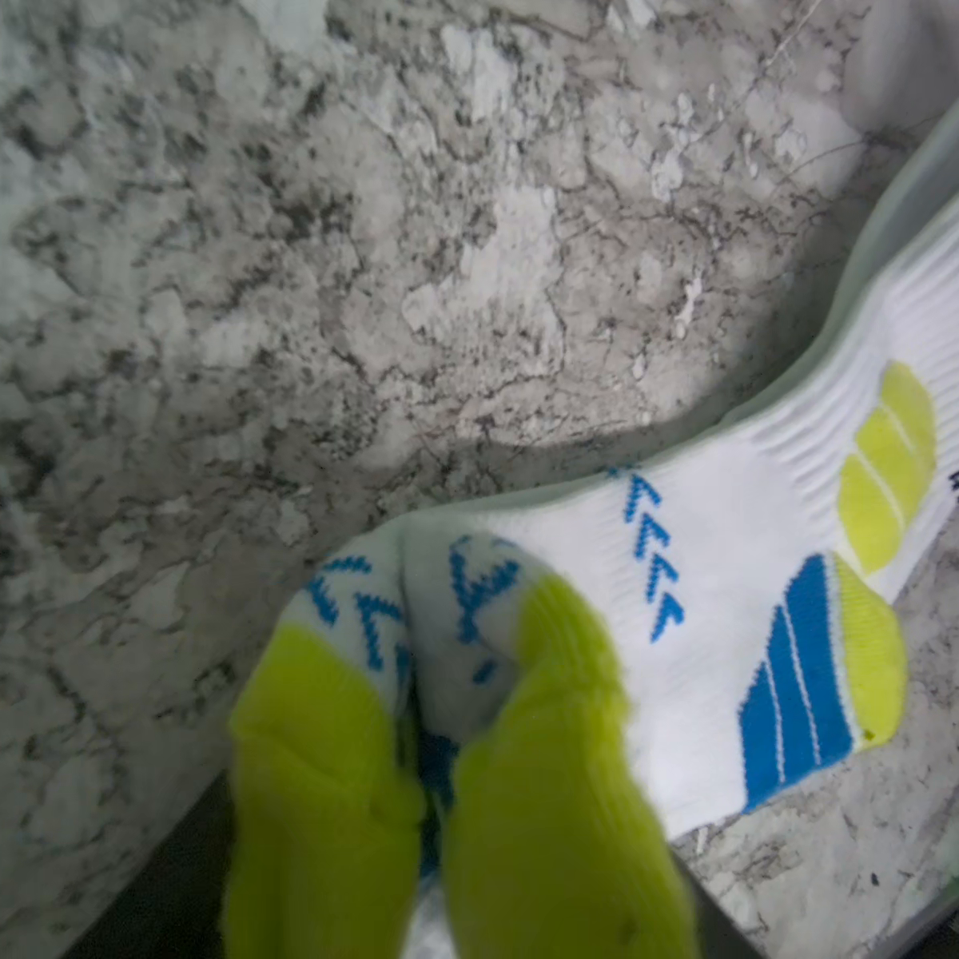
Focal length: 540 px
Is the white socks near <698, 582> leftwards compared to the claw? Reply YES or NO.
NO
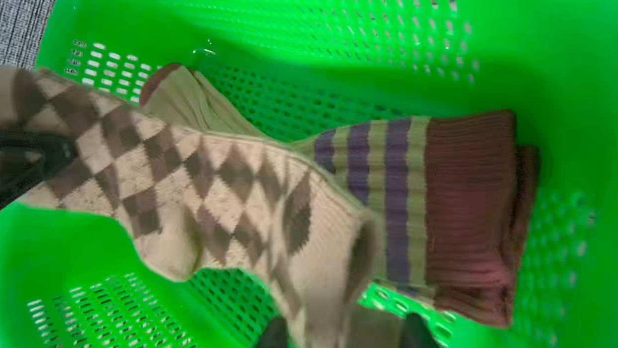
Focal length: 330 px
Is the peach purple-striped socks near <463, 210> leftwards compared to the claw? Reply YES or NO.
NO
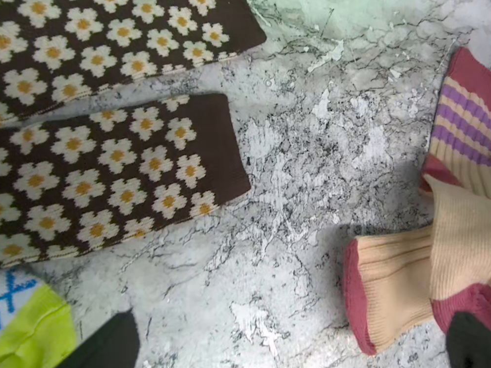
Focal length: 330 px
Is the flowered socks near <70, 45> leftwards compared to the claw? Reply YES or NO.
YES
